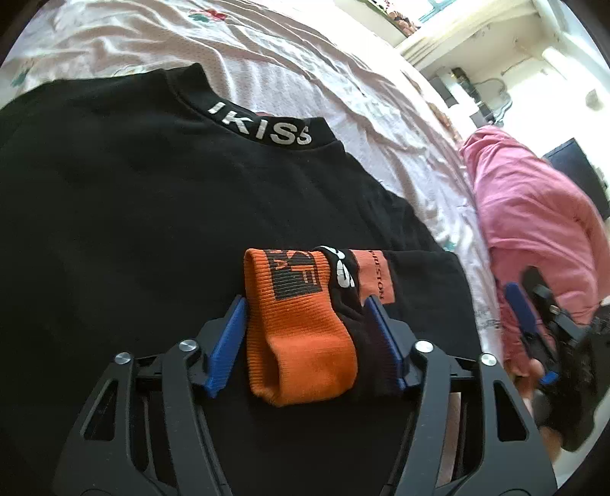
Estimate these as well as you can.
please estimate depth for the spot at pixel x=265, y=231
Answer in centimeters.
approx. 13.8 centimeters
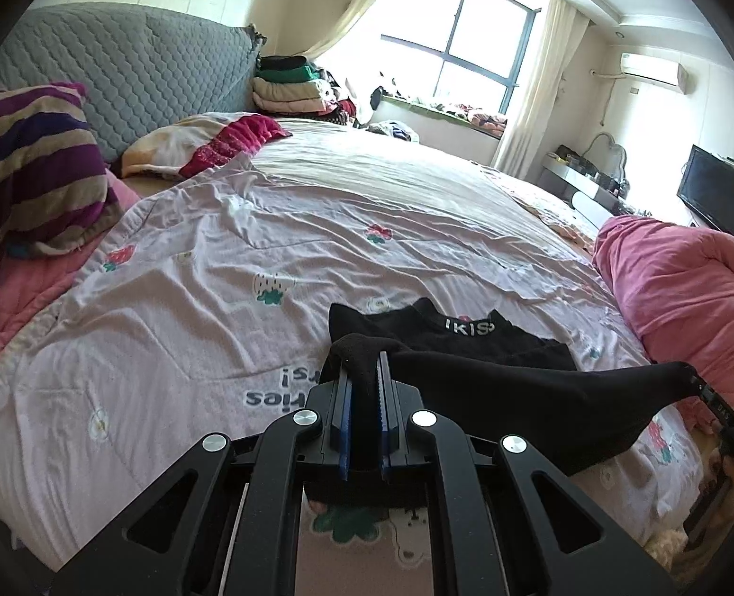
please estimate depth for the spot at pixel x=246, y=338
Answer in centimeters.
approx. 31.6 centimeters
